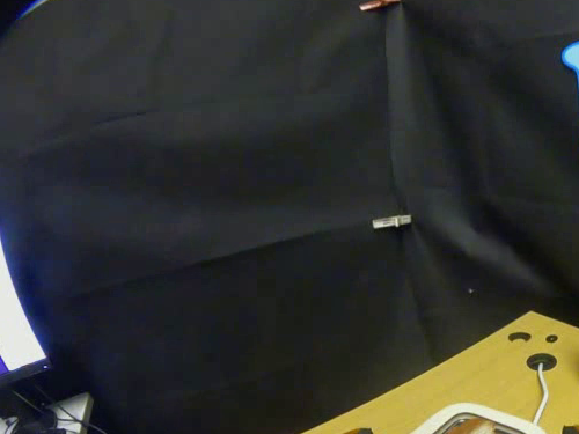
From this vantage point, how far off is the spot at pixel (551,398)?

40.3cm

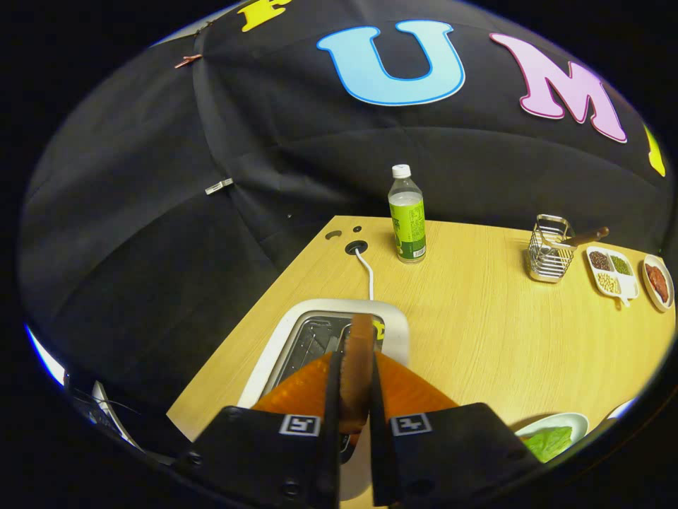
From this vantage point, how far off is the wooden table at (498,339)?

26.1cm

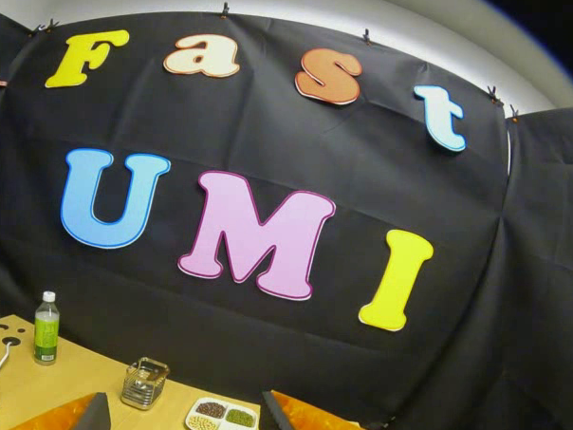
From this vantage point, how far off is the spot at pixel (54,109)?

78.4cm

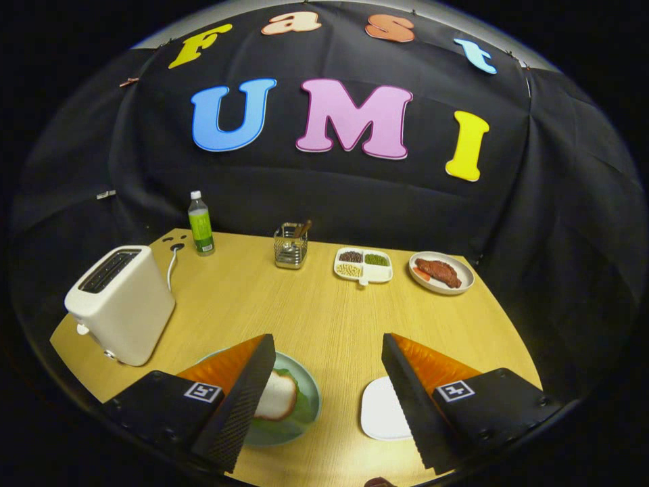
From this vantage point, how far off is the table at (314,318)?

42.0cm

